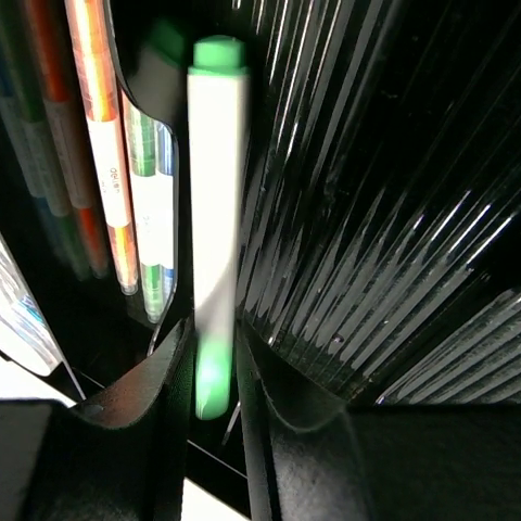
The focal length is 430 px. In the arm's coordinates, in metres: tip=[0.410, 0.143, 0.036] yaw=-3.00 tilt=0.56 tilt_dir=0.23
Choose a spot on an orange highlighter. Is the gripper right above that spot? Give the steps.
Orange highlighter: at (100, 103)
Where the gripper would land: (215, 318)
Offset right in the picture ≈ -0.047 m
Offset up in the picture ≈ 0.060 m
Picture right, in the arm's axes = (cos(yaw), sin(yaw)) = (cos(-3.00), sin(-3.00)) = (-0.990, -0.141)
Picture up, in the arm's axes = (-sin(yaw), cos(yaw)) = (0.141, -0.990)
Move = offset right * picture right + offset up * picture up = -0.047 * (-0.990, -0.141) + 0.060 * (0.141, -0.990) = (0.055, -0.053) m
Target = tip + move = (0.410, 0.143) + (0.055, -0.053) = (0.465, 0.090) m
Length of the move = sqrt(0.055^2 + (-0.053)^2) = 0.076 m
Lined up (within 0.02 m)? 0.076 >= 0.02, so no
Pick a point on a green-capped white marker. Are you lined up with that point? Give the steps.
Green-capped white marker: at (218, 73)
Where the gripper would land: (215, 318)
Offset right in the picture ≈ -0.003 m
Offset up in the picture ≈ 0.085 m
Picture right, in the arm's axes = (cos(yaw), sin(yaw)) = (cos(-3.00), sin(-3.00)) = (-0.990, -0.141)
Picture up, in the arm's axes = (-sin(yaw), cos(yaw)) = (0.141, -0.990)
Move = offset right * picture right + offset up * picture up = -0.003 * (-0.990, -0.141) + 0.085 * (0.141, -0.990) = (0.015, -0.084) m
Target = tip + move = (0.410, 0.143) + (0.015, -0.084) = (0.425, 0.059) m
Length of the move = sqrt(0.015^2 + (-0.084)^2) = 0.085 m
Lined up (within 0.02 m)? 0.085 >= 0.02, so no
